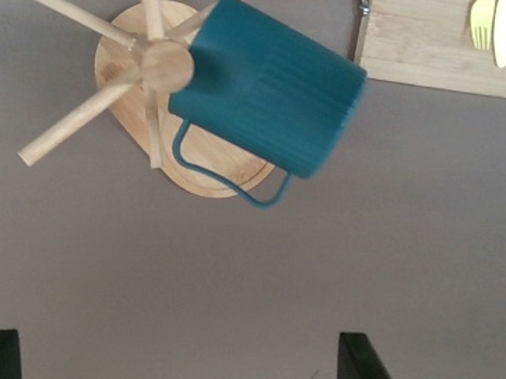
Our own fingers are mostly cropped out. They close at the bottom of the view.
Give the depth of the handle at [231, 185] relative to the camera.
=> Approximately 53 cm.
In this wrist-cam shot, is the handle at [231, 185] on the left or the right side of the fingers?
=> Right.
